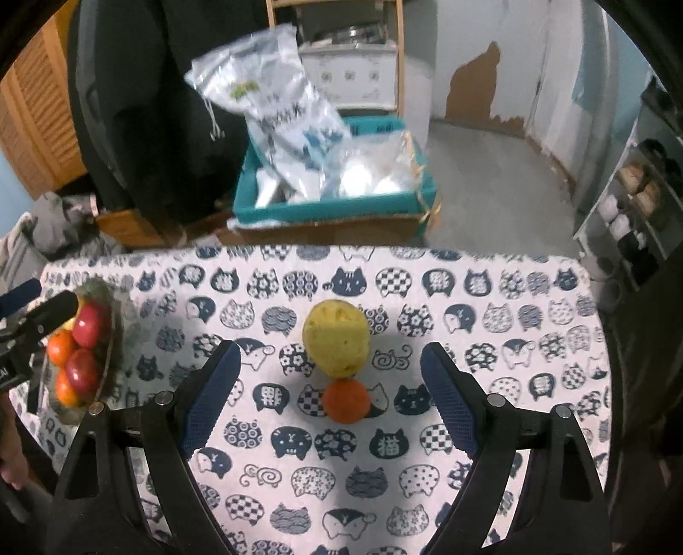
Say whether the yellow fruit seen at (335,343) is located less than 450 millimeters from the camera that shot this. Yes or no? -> yes
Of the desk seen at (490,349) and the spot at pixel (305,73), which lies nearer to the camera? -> the desk seen at (490,349)
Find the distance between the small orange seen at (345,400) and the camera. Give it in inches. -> 8.3 inches
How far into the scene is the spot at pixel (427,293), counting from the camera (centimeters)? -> 28.6 centimeters
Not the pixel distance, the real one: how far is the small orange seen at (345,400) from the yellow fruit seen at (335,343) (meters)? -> 0.053 meters
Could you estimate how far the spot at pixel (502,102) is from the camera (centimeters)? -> 103.3 centimeters
